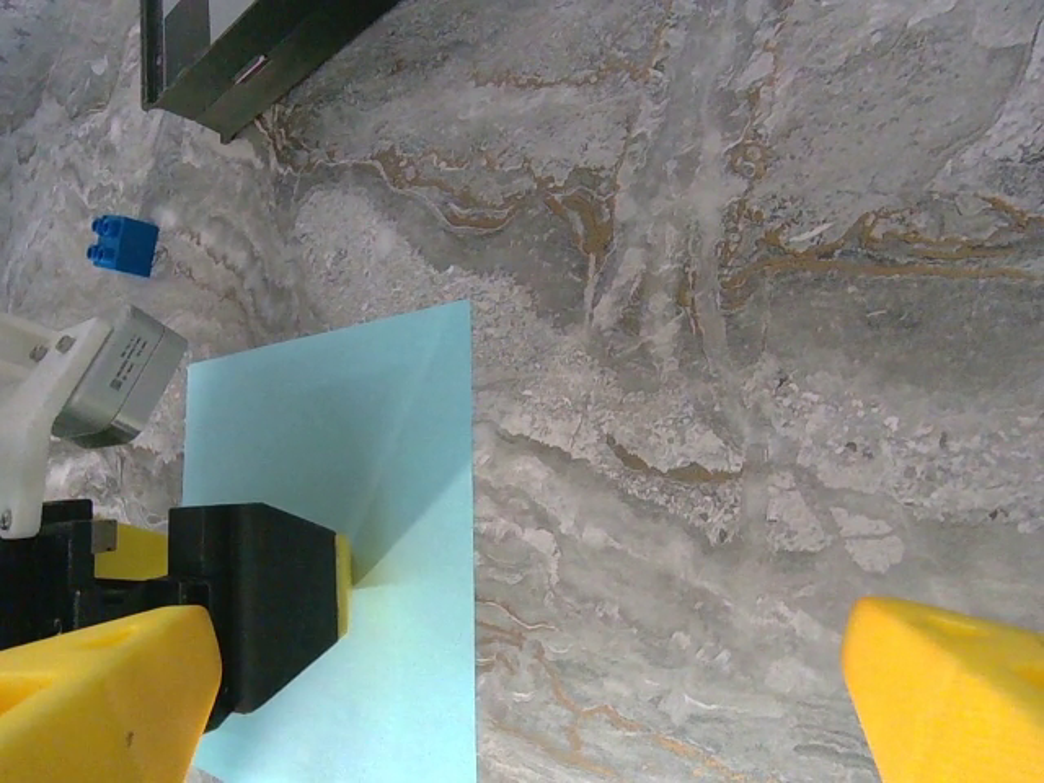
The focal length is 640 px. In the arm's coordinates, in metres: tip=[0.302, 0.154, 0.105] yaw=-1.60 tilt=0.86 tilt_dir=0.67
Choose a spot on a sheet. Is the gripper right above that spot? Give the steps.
Sheet: pixel (392, 490)
Going straight down, the gripper lands at: (737, 575)
Gap right in the picture ≈ -0.127 m
Gap up in the picture ≈ 0.024 m
Picture right, in the arm's axes = (cos(yaw), sin(yaw)) = (cos(-1.60), sin(-1.60)) = (-0.029, -1.000)
Picture up, in the arm's axes = (-sin(yaw), cos(yaw)) = (1.000, -0.029)
Move = gap right × picture right + gap up × picture up = -0.127 × (-0.029, -1.000) + 0.024 × (1.000, -0.029) = (0.028, 0.126) m
New position = tip + move = (0.302, 0.154) + (0.028, 0.126) = (0.330, 0.280) m
Length of the move = √(0.028² + 0.126²) = 0.129 m
Lined up (within 0.02 m)? 0.129 ≥ 0.02, so no
